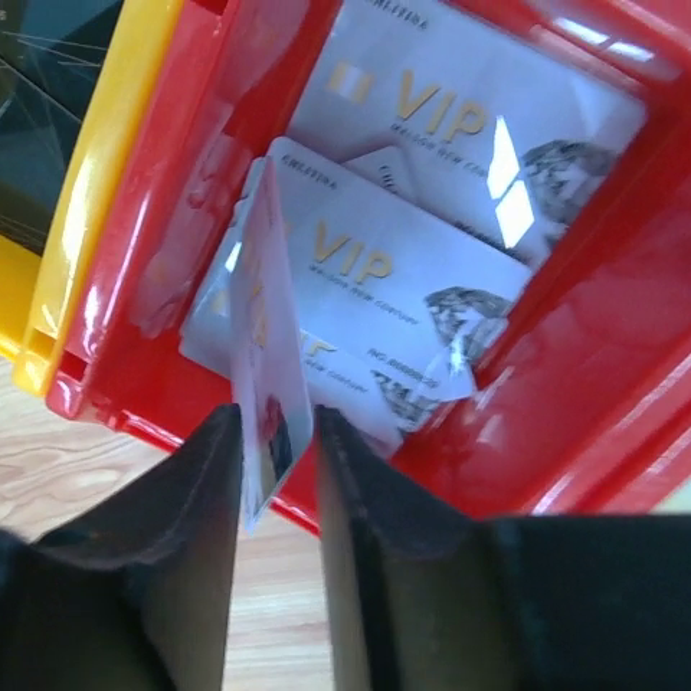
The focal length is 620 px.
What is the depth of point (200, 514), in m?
0.09
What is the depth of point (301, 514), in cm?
20.7
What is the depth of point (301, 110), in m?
0.18
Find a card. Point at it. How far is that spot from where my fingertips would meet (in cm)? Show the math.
Where the fingertips would meet: pixel (257, 417), depth ≈ 14.9 cm
Card: pixel (510, 128), depth ≈ 16.9 cm
Ahead = object depth - fingertip depth = 16.9 - 14.9 = 2.0 cm
Right of the fingertips ≈ 6.9 cm
Down from the fingertips ≈ -7.6 cm
Total distance = √(ahead² + right² + down²) = √(2.0² + 6.9² + (-7.6)²) = 10.5 cm
